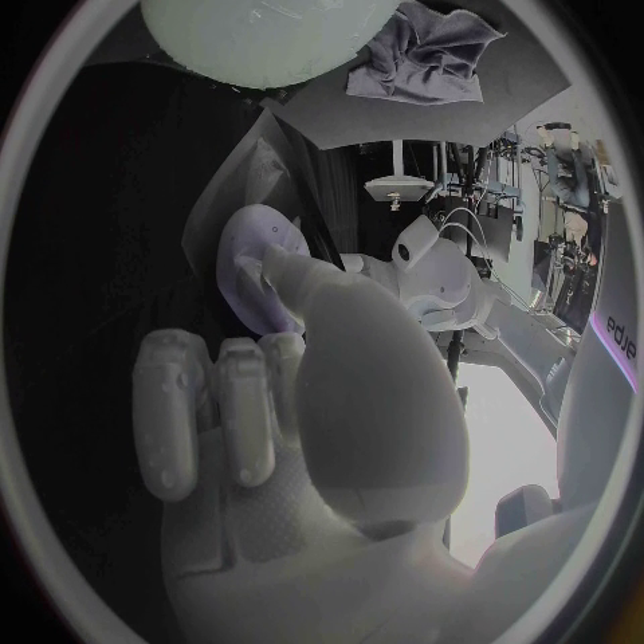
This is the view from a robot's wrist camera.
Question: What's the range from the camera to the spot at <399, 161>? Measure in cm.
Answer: 121.2 cm or so.

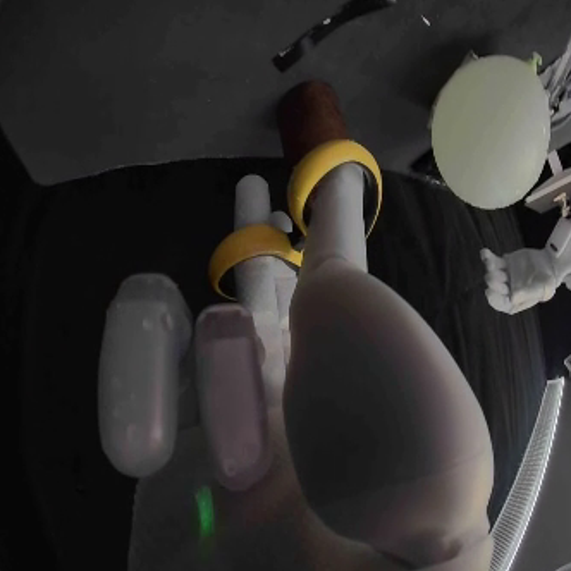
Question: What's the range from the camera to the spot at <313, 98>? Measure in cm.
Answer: 22.8 cm or so.

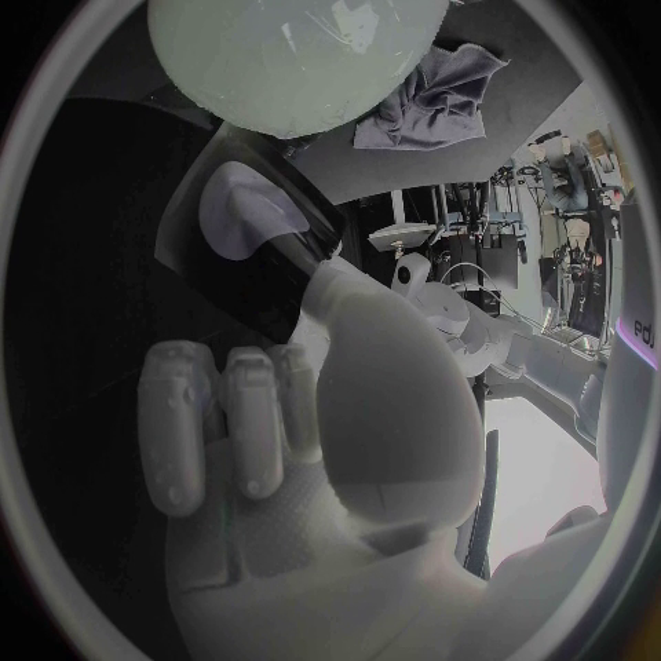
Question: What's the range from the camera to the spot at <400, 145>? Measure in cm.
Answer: 28.9 cm or so.

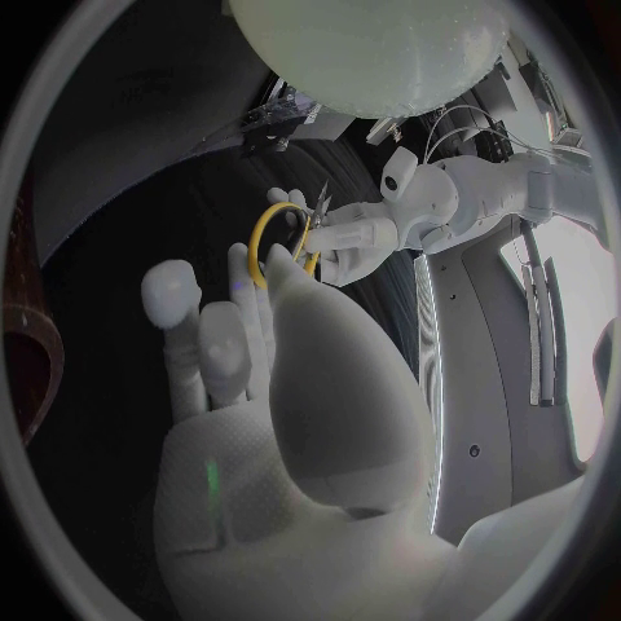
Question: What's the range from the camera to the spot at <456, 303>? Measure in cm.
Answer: 151.5 cm or so.

